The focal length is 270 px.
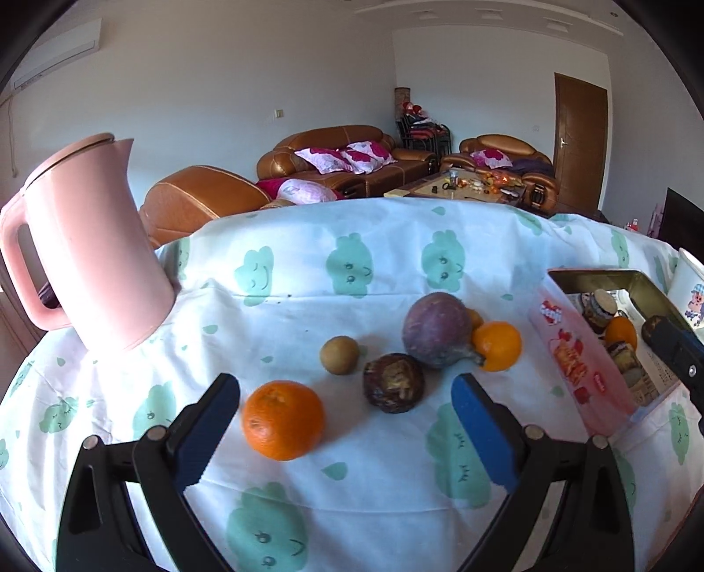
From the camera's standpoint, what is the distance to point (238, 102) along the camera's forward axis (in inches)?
71.45

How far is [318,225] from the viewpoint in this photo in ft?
0.86

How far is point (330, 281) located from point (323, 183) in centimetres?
181.2

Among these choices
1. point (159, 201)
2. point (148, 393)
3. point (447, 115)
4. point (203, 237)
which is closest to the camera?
point (148, 393)

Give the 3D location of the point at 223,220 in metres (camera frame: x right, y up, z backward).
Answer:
(-0.146, 0.098, -0.294)

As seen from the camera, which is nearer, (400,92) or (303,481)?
(303,481)

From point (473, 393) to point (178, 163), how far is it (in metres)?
2.40

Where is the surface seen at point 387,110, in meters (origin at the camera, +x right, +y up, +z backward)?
(0.682, 2.975, -3.392)

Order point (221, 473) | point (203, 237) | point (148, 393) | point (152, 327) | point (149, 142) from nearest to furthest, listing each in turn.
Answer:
point (221, 473) → point (148, 393) → point (152, 327) → point (203, 237) → point (149, 142)

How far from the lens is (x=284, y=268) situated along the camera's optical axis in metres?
0.26

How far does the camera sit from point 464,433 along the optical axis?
13.5 centimetres

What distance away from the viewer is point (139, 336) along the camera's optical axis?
0.720 feet

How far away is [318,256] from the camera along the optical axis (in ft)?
0.85

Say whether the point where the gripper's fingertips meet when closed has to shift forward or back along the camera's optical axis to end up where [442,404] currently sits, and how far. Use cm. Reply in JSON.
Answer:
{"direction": "forward", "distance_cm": 2.4}

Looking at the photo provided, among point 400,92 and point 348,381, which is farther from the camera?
point 400,92

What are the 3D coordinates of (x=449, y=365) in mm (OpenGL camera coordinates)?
(69, -42, -163)

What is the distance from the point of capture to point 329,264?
259mm

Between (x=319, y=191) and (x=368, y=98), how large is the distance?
2983mm

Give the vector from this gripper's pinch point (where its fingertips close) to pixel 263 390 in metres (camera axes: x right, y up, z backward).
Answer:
(-0.044, -0.014, -0.007)

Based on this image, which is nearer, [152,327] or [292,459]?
[292,459]

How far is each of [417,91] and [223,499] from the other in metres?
4.87

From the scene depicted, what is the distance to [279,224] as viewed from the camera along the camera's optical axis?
270mm

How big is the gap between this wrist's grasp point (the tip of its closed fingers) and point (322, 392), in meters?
0.05

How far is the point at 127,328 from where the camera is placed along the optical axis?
0.684 ft

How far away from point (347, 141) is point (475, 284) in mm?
2991

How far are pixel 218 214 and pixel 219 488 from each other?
3.291 feet

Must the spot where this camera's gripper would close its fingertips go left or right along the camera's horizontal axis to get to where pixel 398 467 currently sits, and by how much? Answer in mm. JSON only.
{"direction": "right", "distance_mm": 30}
